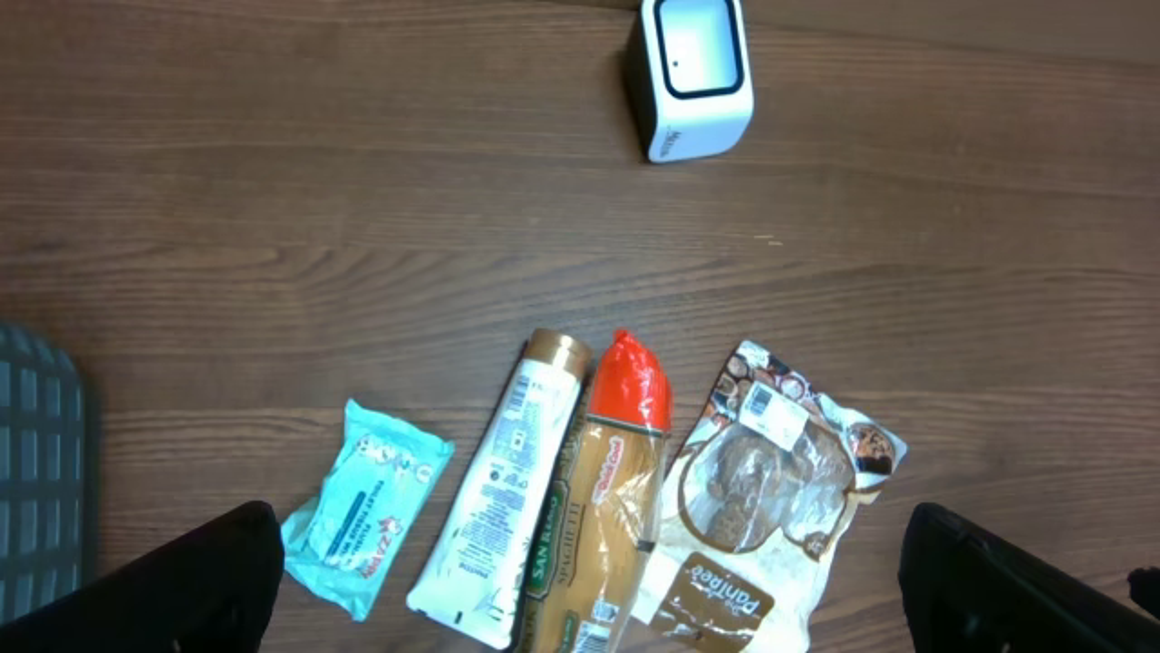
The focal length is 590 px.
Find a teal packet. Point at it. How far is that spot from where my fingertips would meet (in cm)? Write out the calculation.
Where the fingertips would meet: pixel (576, 536), depth ≈ 9.5 cm
Teal packet: pixel (368, 508), depth ≈ 39.1 cm
Ahead = object depth − fingertip depth = 39.1 − 9.5 = 29.6 cm
Right of the fingertips ≈ -14.1 cm
Down from the fingertips ≈ 8.7 cm
Straight-line distance = √(ahead² + right² + down²) = √(29.6² + (-14.1)² + 8.7²) = 33.9 cm
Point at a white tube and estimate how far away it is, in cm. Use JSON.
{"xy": [504, 508], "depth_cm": 40.2}
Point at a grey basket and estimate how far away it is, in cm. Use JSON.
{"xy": [37, 474], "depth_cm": 31.2}
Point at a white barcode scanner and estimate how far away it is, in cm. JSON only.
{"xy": [695, 77], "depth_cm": 48.1}
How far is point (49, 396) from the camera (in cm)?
33.2
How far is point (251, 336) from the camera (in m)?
0.431
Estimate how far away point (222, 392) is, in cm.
41.8
